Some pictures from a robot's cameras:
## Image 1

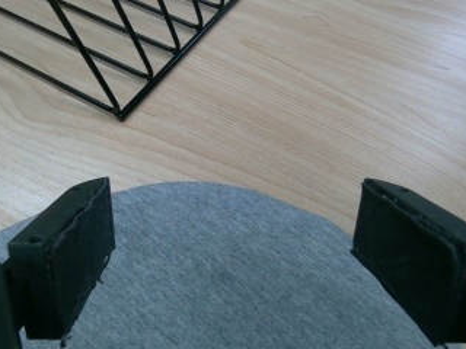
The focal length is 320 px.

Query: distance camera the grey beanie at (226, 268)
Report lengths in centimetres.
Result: 13.8
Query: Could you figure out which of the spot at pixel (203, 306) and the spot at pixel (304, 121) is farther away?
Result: spot at pixel (304, 121)
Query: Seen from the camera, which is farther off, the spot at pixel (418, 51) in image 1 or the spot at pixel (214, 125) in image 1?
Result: spot at pixel (418, 51) in image 1
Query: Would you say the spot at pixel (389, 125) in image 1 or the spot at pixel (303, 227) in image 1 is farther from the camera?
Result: spot at pixel (389, 125) in image 1
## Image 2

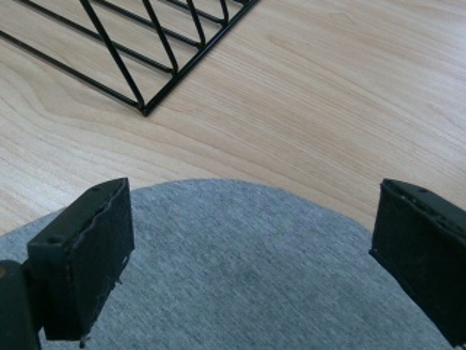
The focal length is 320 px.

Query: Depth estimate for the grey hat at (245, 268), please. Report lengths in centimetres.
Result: 13.6
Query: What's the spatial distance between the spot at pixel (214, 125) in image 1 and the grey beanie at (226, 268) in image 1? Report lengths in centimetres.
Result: 8.4
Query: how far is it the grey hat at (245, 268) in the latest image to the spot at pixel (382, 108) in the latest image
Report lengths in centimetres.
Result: 13.9
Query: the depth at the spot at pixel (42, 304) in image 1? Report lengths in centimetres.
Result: 6.1
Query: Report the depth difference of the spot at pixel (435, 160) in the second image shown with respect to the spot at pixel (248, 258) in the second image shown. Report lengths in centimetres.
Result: 4.8
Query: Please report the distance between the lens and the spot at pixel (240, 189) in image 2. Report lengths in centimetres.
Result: 15.5
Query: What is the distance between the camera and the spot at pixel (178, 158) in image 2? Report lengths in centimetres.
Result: 16.7
